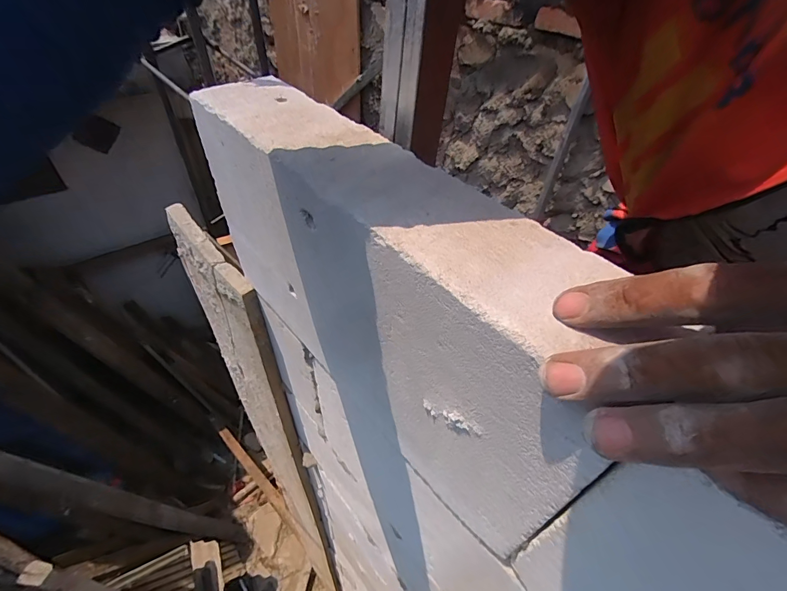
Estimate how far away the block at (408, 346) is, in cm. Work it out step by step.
Opposite edges: (198, 90), (569, 498)
Actual size ~ 41.0 cm
Size in the image = sqrt((569 - 198)**2 + (498 - 90)**2) = 551 px
Focal length ~ 390 px
Distance = focal length * actual size / size in the image = 390 * 41.0 / 551 = 29.0 cm
